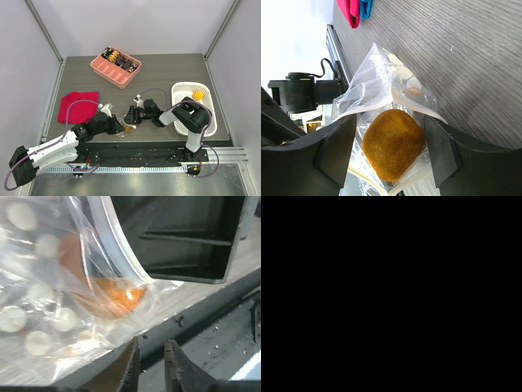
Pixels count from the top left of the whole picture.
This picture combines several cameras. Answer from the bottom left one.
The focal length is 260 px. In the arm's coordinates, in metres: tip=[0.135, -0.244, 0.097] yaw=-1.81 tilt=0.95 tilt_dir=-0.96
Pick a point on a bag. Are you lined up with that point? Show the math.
Bag: pixel (28, 263)
Spot straight below the gripper: (80, 315)
Offset right in the image ≈ -0.037 m
Offset up in the image ≈ 0.043 m
Image right, in the arm's axes = (cos(yaw), sin(yaw)) = (cos(-1.81), sin(-1.81)) = (-0.237, -0.972)
Image up, in the arm's axes = (-sin(yaw), cos(yaw)) = (0.972, -0.237)
Move = offset right × image right + offset up × image up = -0.037 × (-0.237, -0.972) + 0.043 × (0.972, -0.237) = (0.051, 0.026) m
New position = tip + move = (0.135, -0.244) + (0.051, 0.026) = (0.186, -0.218) m
Distance to move = √(0.051² + 0.026²) = 0.057 m
Lined up (within 0.02 m)? 0.057 ≥ 0.02, so no
